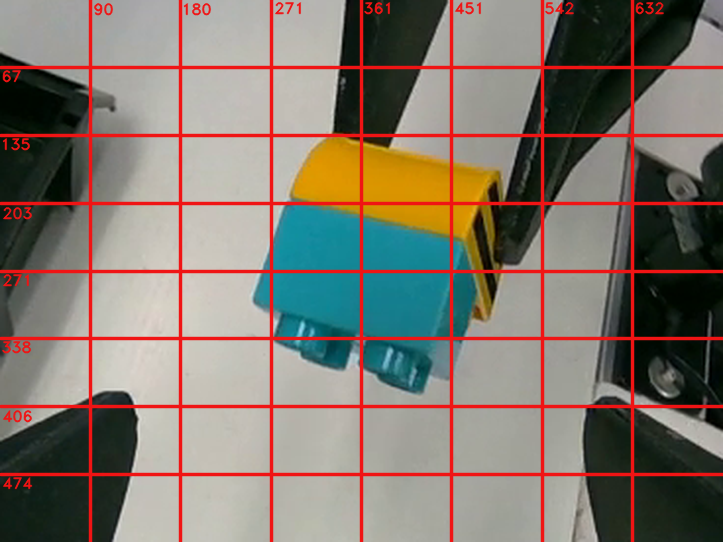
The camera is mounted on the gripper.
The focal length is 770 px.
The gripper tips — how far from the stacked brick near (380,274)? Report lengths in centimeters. 3.7cm
